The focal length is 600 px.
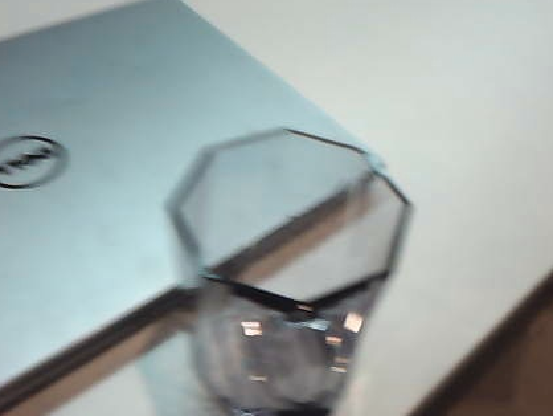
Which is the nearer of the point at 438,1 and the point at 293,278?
the point at 293,278

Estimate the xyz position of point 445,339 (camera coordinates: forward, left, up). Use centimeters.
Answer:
(28.7, -8.2, -6.4)

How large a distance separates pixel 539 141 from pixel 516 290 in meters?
0.135

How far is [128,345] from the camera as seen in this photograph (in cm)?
27.2

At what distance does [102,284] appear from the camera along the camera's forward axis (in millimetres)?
272

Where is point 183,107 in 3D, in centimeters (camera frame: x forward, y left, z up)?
(36.1, 5.5, 5.9)

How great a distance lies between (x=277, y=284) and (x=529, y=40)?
330mm

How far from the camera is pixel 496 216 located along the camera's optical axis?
13.68 inches

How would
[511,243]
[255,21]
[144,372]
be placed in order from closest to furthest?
[144,372] < [511,243] < [255,21]

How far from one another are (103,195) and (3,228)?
0.048m

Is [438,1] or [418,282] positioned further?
[438,1]

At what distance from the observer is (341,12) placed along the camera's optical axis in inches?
19.52

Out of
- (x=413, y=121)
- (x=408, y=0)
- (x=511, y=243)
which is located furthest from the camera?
(x=408, y=0)

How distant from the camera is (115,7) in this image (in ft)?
1.420

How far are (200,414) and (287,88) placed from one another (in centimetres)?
21.3

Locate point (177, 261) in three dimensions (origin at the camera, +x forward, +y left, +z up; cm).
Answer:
(28.4, 4.6, -2.5)

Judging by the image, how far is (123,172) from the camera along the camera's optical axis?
32.0cm

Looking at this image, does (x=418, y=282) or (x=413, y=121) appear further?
(x=413, y=121)

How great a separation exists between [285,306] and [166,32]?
11.55 inches

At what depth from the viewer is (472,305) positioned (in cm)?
30.2

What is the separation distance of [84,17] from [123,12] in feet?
0.089

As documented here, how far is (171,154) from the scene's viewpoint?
333 millimetres

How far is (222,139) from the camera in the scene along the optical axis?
345 mm
